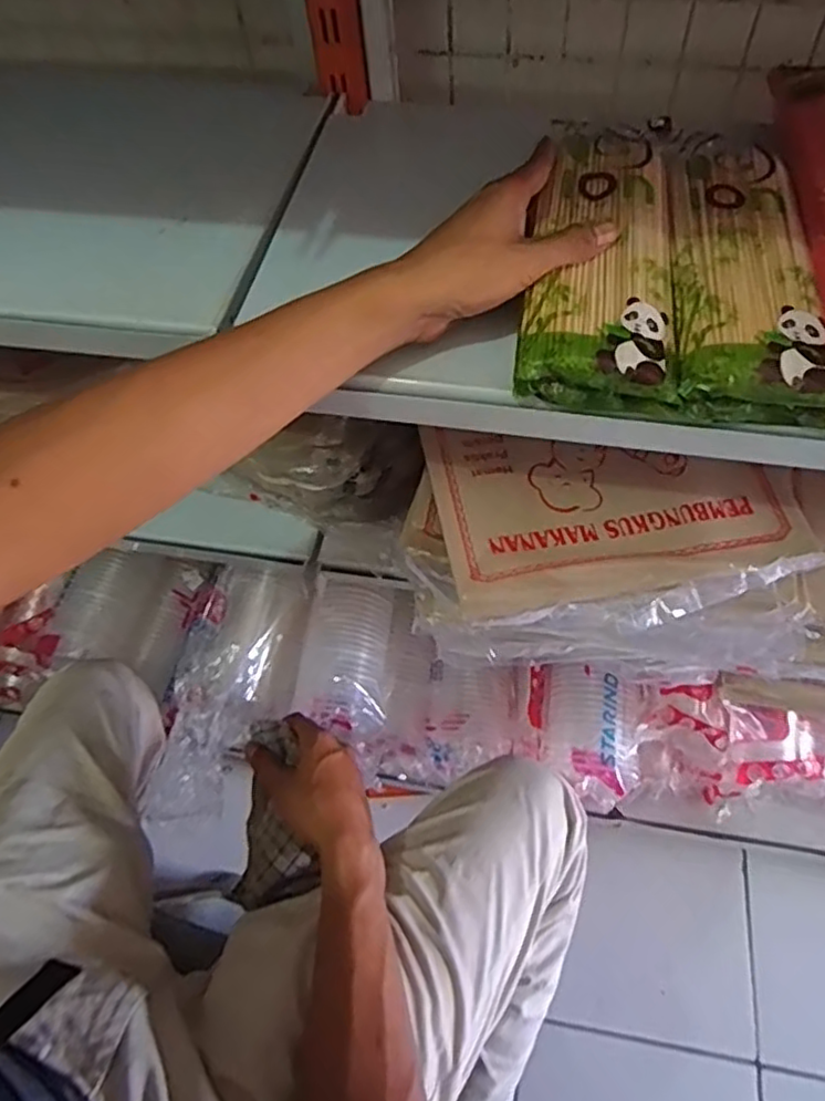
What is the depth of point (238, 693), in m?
0.69
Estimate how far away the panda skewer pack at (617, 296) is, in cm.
42.8
